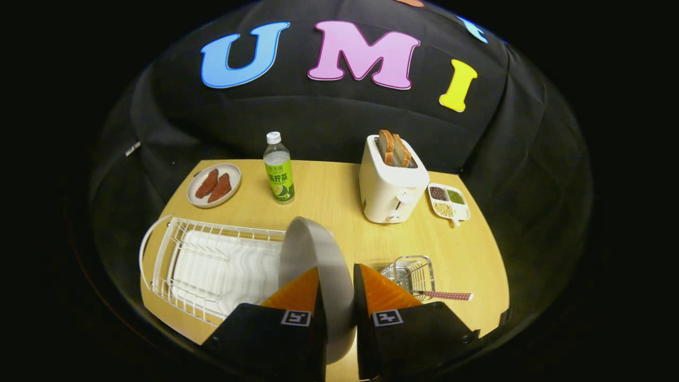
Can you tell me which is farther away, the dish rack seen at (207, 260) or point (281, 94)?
The farther one is point (281, 94).

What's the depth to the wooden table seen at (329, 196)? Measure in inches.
Maybe 18.6 inches.

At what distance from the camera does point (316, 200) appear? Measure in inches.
17.9 inches, roughly.

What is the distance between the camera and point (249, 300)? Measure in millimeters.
Around 235 millimeters.

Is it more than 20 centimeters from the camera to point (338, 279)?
Nope

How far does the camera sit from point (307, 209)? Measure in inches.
Looks like 16.9 inches.

